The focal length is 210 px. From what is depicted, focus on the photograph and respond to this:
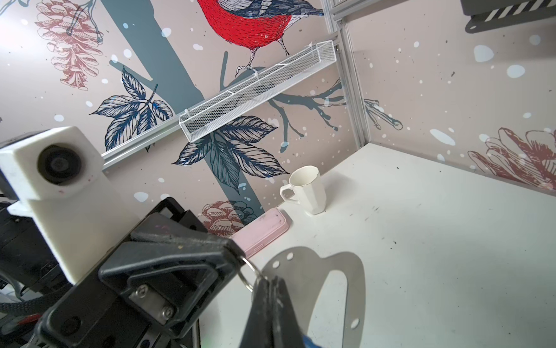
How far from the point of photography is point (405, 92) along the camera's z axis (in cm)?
60.6

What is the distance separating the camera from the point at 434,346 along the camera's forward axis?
1.044ft

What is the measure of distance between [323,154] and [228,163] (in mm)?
354

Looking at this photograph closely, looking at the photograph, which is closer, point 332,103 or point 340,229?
point 340,229

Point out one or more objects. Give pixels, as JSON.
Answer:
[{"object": "keyring", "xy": [246, 283]}]

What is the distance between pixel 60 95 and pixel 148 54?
0.692ft

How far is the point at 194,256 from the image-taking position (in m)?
0.107

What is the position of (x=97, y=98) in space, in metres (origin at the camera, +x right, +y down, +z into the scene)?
(-0.435, -0.171, 0.498)

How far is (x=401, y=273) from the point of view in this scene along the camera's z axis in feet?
1.337

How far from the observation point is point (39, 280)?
0.161 metres

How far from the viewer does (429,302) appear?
35.9 cm

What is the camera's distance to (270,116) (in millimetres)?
683

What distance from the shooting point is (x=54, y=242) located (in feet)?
0.388

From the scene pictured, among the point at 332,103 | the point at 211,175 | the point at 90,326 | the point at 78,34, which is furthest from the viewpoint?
the point at 332,103

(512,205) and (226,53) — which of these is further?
(226,53)

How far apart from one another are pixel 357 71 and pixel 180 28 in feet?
1.785

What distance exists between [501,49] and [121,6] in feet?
2.578

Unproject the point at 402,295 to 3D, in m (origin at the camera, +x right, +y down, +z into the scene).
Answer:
(0.214, 0.195, 0.381)
